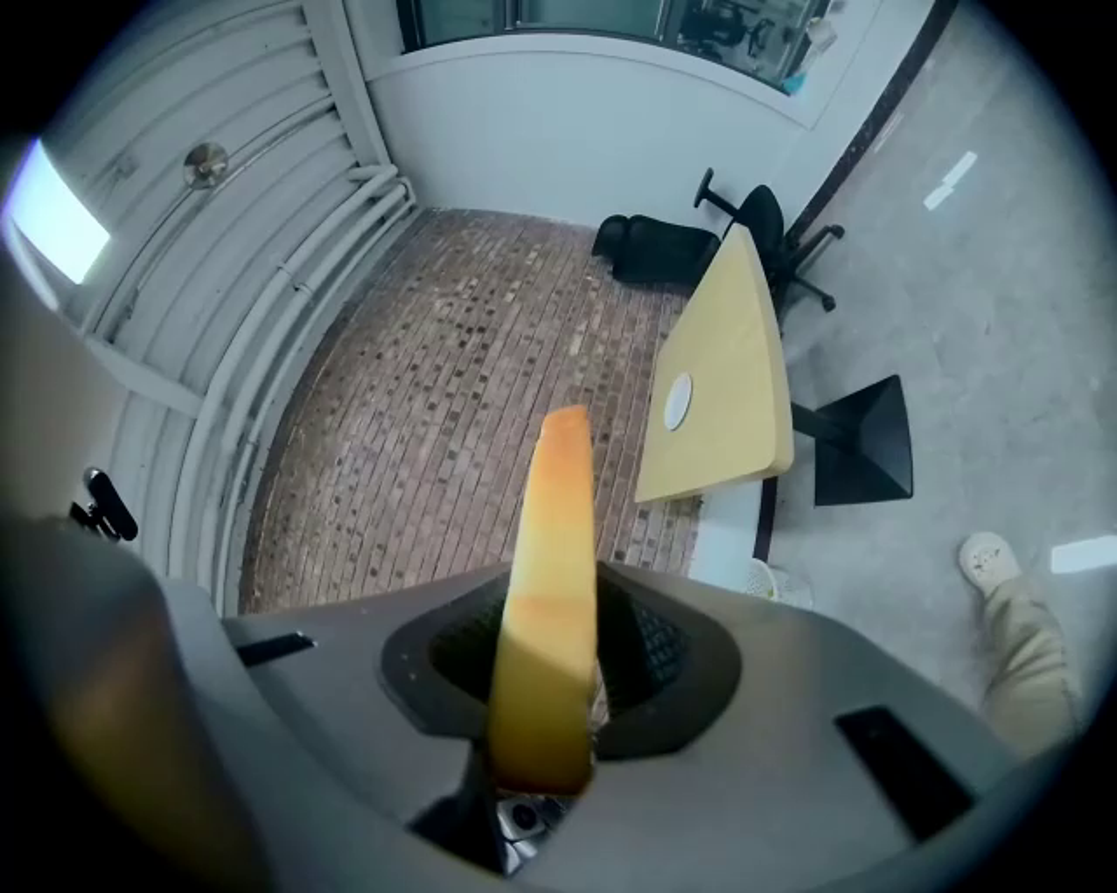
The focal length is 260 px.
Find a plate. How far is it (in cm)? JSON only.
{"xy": [679, 403], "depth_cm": 65.8}
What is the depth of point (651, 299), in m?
1.35
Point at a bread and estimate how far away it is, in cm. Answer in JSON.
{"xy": [545, 574], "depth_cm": 8.2}
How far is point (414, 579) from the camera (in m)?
0.94
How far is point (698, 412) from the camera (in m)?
0.55
